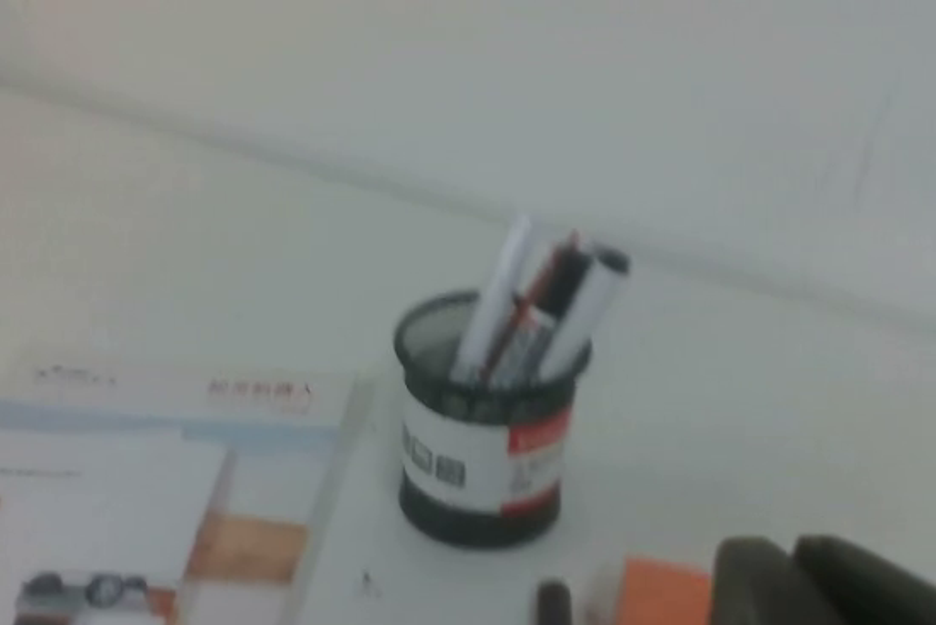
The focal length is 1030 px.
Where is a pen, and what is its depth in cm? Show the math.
Pixel: (496, 298)
Edges: (461, 382), (529, 220)
Size in the image = sqrt((529 - 461)**2 + (382 - 220)**2) = 176 px
Real size ~ 7.8 cm
Distance = focal length * real size / size in the image = 1030 * 7.8 / 176 = 45.6 cm
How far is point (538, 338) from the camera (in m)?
0.450
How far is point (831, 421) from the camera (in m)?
0.595
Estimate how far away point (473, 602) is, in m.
0.481
